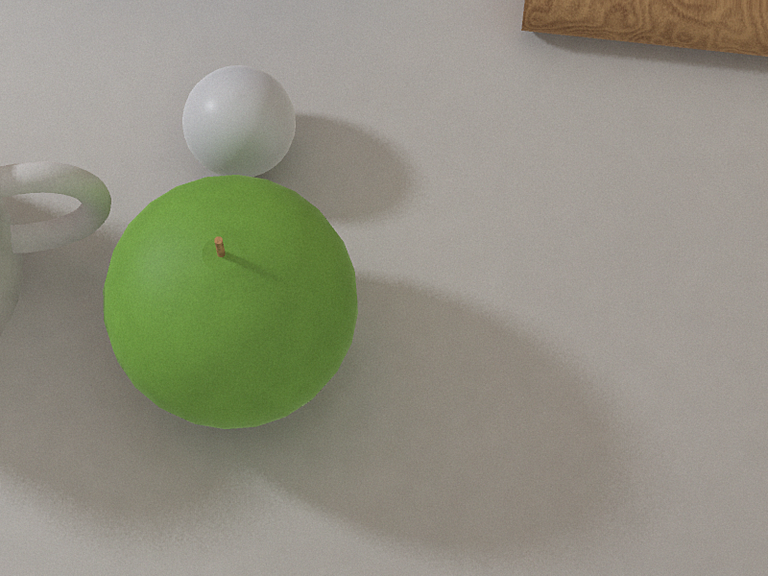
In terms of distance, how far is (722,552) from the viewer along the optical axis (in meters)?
0.628

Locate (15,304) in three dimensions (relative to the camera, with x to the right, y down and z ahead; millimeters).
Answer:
(-129, 6, 663)

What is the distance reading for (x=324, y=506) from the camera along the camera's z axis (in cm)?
63.5

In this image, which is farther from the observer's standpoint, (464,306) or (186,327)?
(464,306)

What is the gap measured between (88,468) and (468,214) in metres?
0.160

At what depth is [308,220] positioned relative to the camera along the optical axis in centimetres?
60.5

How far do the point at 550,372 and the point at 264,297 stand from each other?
0.119m

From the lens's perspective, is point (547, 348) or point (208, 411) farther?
point (547, 348)

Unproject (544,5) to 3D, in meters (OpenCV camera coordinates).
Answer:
(0.058, -0.102, 0.685)

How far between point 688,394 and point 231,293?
0.168m

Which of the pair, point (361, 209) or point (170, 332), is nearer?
point (170, 332)

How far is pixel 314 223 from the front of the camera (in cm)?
60.6

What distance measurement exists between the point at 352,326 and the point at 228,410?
5.0 centimetres

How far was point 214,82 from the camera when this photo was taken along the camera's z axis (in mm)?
656

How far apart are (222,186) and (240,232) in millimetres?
22

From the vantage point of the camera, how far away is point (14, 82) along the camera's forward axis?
699mm

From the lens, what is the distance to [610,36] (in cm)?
69.1

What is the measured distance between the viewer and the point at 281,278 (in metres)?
0.588

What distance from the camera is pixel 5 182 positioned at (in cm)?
60.9

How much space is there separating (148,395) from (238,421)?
3.1cm

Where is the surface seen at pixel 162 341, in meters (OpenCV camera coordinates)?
(-0.069, 0.016, 0.588)
